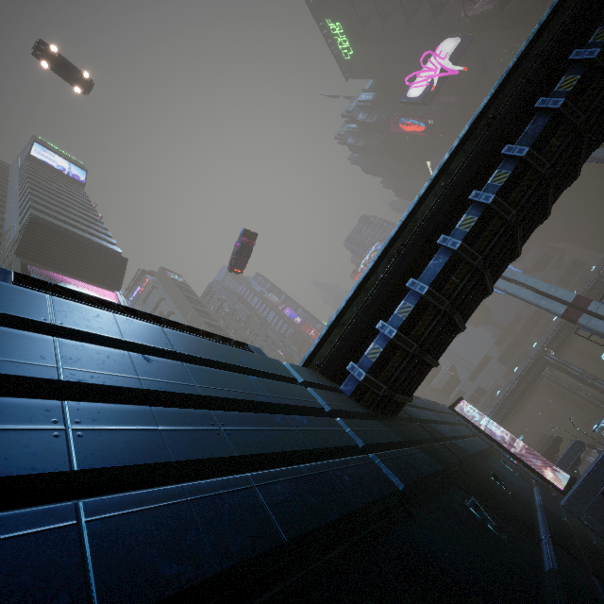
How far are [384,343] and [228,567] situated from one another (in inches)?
247

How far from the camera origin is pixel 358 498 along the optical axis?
3.88 m

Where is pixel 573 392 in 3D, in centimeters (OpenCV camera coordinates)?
(4779, 1587, 5319)

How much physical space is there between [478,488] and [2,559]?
1058 cm

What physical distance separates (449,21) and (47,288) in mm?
76747

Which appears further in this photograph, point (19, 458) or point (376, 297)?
point (376, 297)

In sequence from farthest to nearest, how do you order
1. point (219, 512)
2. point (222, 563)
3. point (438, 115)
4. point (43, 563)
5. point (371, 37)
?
1. point (438, 115)
2. point (371, 37)
3. point (219, 512)
4. point (222, 563)
5. point (43, 563)

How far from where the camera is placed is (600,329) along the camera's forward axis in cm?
2281

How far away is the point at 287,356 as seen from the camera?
221ft

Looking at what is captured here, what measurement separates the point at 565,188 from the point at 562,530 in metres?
10.5

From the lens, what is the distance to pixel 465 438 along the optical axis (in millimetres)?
15328

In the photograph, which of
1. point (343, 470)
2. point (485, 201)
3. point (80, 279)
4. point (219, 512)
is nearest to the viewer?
point (219, 512)

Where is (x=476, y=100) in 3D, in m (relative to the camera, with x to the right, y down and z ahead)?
(38.77, -44.87, 67.25)

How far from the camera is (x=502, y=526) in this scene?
7.08 metres

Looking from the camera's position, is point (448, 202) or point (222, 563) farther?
point (448, 202)

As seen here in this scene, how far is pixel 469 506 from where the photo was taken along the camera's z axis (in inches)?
269

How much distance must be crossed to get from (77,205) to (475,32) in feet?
236

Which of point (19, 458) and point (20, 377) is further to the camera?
point (20, 377)

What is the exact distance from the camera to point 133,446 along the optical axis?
249cm

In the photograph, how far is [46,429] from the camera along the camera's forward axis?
2162 mm

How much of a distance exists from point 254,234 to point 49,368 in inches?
1079

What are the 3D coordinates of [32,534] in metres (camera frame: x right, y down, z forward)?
(-1.43, 1.24, 1.61)

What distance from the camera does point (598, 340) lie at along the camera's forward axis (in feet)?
212
